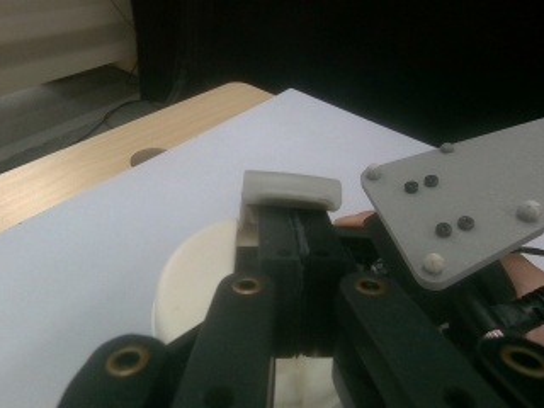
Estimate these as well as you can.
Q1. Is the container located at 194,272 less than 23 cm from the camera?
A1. Yes.

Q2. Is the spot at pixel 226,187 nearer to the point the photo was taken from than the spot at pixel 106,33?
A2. Yes.

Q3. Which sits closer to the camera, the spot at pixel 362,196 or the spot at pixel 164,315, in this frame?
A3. The spot at pixel 164,315.

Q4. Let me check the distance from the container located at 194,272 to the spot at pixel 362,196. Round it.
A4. 28 cm.

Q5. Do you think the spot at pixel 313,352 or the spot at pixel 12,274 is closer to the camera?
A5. The spot at pixel 313,352.

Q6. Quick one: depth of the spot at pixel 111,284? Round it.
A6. 26 cm.

